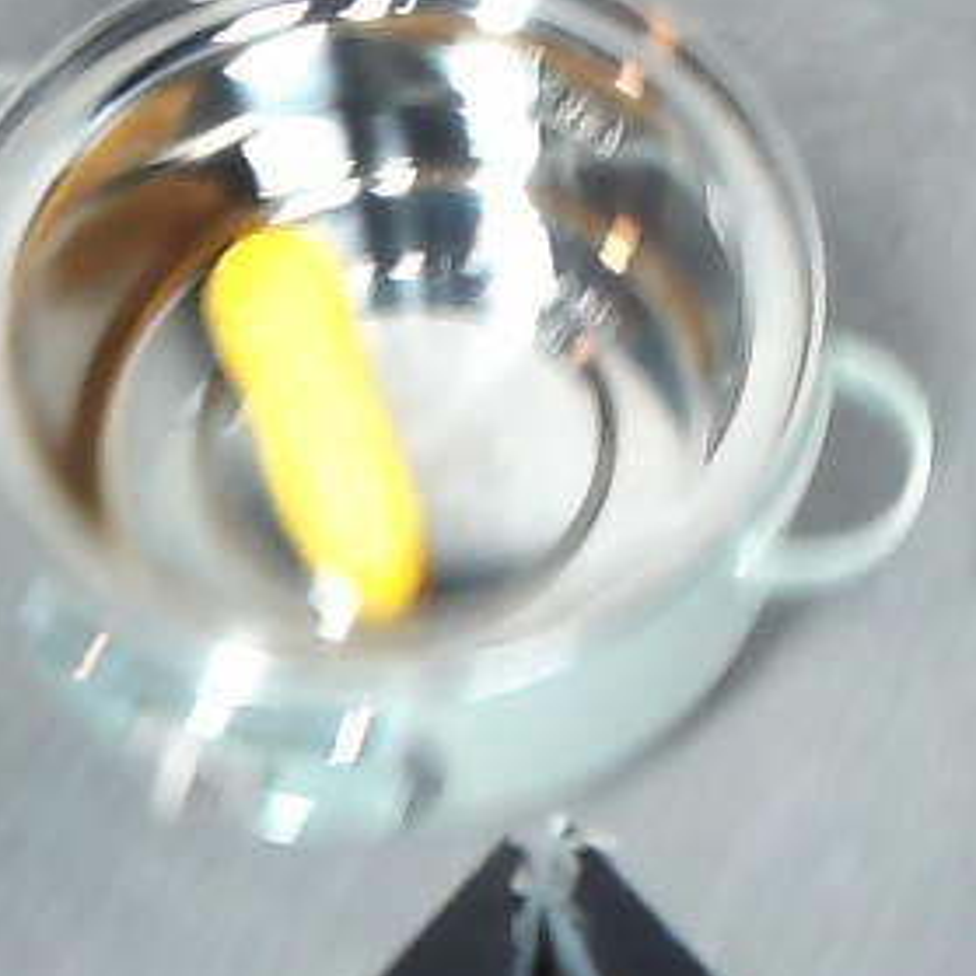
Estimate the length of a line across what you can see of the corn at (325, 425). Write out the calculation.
Actual size ≈ 4.3 cm
Edge pixels: (252, 450), (388, 404)
Size in pixels = √((388 − 252)² + (450 − 404)²) = 144 px
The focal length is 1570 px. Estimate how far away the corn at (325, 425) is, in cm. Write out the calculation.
Depth = focal length × actual size ÷ size in pixels = 1570 × 4.3 ÷ 144 = 46.9 cm
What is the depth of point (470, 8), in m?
0.449
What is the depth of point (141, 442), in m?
0.482
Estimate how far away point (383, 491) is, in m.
0.470
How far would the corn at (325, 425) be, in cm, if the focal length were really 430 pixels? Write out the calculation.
Depth = focal length × actual size ÷ size in pixels = 430 × 4.3 ÷ 144 = 12.8 cm
